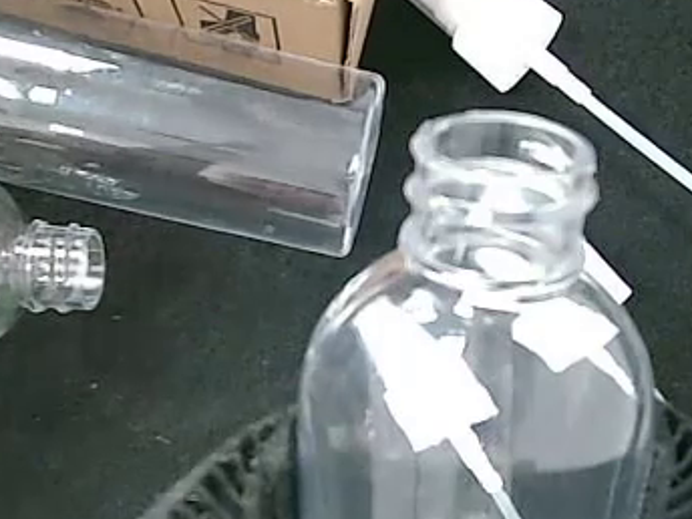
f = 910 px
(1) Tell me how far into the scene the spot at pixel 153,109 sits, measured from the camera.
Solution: The spot at pixel 153,109 sits about 19.3 centimeters away.
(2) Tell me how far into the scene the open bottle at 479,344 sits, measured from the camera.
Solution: The open bottle at 479,344 sits about 10.5 centimeters away.
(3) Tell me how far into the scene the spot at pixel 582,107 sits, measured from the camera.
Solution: The spot at pixel 582,107 sits about 22.9 centimeters away.
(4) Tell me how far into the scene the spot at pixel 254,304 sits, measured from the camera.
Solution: The spot at pixel 254,304 sits about 22.0 centimeters away.
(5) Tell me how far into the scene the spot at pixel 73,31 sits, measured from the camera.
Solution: The spot at pixel 73,31 sits about 20.0 centimeters away.
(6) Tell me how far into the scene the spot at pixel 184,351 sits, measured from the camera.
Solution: The spot at pixel 184,351 sits about 21.8 centimeters away.
